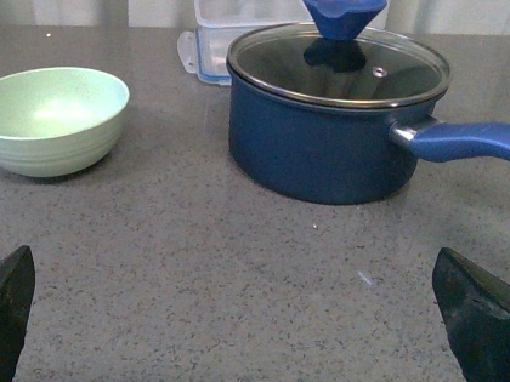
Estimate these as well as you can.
[request] Hey, the gripper's getting a bit close to the green bowl at <43, 121> — which way should it scoot sideways to back off?
[reply] Right.
[request] moving the gripper 13 cm forward: do the fingertips end up past the green bowl at <43, 121>?
[reply] No.
